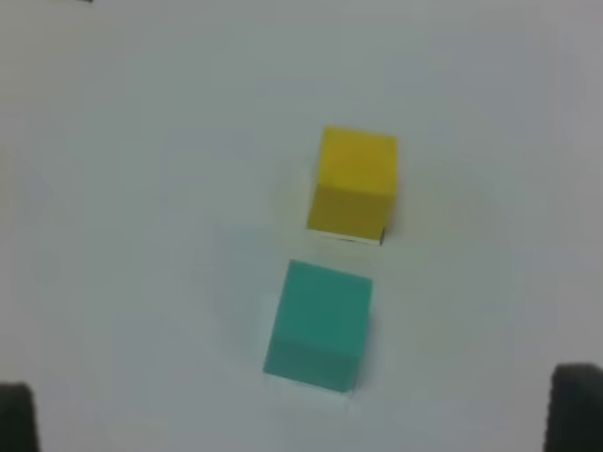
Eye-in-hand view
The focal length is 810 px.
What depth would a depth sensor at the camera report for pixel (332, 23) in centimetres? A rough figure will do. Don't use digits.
fifty-five centimetres
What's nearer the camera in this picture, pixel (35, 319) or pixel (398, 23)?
pixel (35, 319)
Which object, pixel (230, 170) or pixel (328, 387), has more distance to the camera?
pixel (230, 170)
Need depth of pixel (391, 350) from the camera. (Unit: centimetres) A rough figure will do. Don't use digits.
forty centimetres
